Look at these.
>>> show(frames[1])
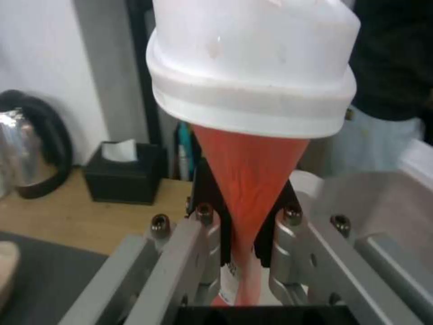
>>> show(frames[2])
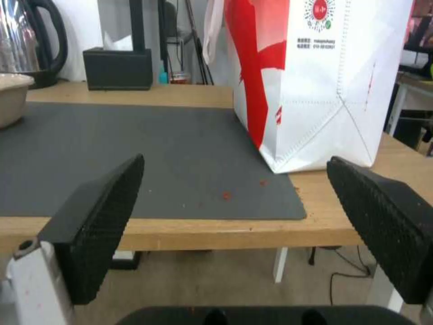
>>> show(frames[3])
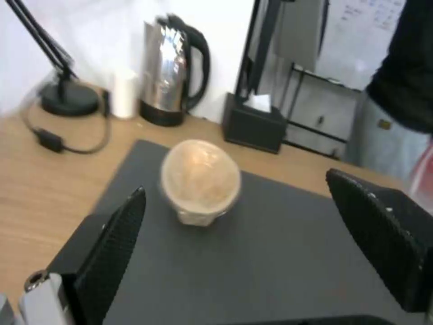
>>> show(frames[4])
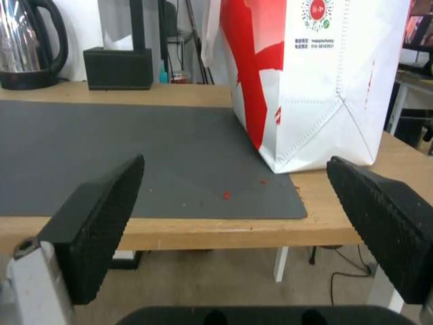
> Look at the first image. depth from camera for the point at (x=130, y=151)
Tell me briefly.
I'd estimate 69.3 centimeters.
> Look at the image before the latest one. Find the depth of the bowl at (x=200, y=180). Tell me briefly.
Close to 48.3 centimeters.
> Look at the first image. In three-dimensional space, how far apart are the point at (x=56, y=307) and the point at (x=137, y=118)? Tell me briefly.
Straight line: 53.5 centimeters.
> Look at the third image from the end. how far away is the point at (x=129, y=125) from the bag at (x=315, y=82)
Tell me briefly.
roughly 36.1 centimeters
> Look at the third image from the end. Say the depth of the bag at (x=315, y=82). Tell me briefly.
I'd estimate 30.9 centimeters.
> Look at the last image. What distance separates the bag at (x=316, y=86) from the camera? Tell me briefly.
Looks like 31.1 centimeters.
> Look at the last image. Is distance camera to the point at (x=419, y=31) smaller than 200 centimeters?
yes
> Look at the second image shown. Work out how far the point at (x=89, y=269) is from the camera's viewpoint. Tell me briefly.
That's 7.3 centimeters.
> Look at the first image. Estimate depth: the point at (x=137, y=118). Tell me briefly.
Approximately 86.9 centimeters.
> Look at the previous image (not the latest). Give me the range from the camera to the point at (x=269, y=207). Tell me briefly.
Approximately 53.2 centimeters.
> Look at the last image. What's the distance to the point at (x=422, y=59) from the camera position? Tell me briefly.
I'd estimate 134.6 centimeters.
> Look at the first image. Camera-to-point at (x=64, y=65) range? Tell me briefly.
About 61.5 centimeters from the camera.
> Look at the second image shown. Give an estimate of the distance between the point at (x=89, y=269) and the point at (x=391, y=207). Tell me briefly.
The distance is about 10.7 centimeters.
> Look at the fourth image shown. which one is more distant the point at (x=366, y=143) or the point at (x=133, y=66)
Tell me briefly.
The point at (x=133, y=66).
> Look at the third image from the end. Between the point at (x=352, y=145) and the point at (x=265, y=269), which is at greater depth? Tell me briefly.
It's the point at (x=265, y=269).
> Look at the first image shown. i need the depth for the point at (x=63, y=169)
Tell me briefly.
Roughly 74.1 centimeters from the viewpoint.
